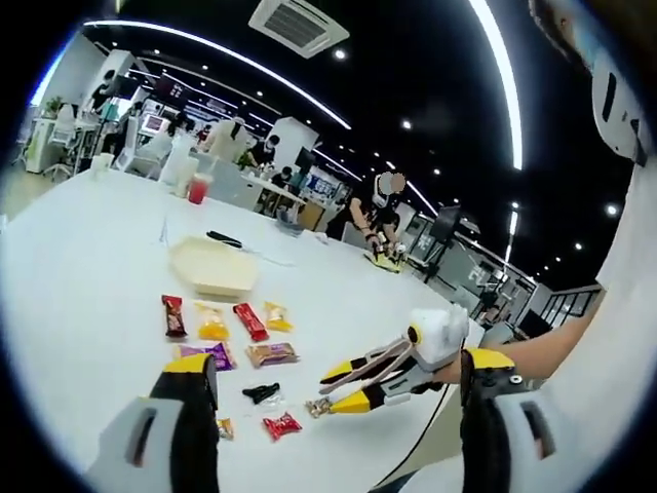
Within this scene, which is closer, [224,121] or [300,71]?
[224,121]

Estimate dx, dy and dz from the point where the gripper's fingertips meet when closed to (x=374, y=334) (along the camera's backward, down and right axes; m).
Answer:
(-0.432, 0.169, 0.109)

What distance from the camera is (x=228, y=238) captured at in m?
0.604

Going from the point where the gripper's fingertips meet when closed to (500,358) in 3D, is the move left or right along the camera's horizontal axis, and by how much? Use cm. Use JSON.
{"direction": "right", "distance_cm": 8.9}

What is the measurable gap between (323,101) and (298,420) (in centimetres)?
458.3

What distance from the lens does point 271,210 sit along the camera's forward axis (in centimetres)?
386.8

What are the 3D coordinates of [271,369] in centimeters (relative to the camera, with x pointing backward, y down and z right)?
(-28.8, 17.7, -9.7)

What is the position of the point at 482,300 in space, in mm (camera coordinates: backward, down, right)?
(-4049, 1072, 3385)

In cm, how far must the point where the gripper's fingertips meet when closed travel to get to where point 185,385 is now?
8.7

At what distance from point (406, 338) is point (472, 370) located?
0.618 feet

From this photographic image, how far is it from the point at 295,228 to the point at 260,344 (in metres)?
0.796

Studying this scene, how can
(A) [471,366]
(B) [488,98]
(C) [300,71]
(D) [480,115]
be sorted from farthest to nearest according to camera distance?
(C) [300,71], (D) [480,115], (B) [488,98], (A) [471,366]

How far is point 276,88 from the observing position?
3938 millimetres

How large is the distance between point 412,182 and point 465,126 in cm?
295.0

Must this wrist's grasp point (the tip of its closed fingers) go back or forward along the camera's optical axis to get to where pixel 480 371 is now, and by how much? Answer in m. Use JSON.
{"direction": "back", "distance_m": 0.050}

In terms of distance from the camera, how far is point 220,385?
0.693 ft

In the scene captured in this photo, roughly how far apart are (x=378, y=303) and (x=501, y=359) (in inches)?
29.11

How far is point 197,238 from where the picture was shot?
0.459m

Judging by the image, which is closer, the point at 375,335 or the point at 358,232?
the point at 375,335

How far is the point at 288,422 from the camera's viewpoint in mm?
204

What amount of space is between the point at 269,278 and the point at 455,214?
1.861 meters

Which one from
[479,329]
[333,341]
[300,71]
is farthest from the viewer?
[300,71]

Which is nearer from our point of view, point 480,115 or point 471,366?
point 471,366

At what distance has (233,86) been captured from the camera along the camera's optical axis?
3.825 metres

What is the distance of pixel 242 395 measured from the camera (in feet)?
0.712

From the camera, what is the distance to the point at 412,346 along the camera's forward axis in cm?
24.3

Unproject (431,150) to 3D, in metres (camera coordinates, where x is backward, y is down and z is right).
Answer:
(-3.616, -2.026, 1.896)
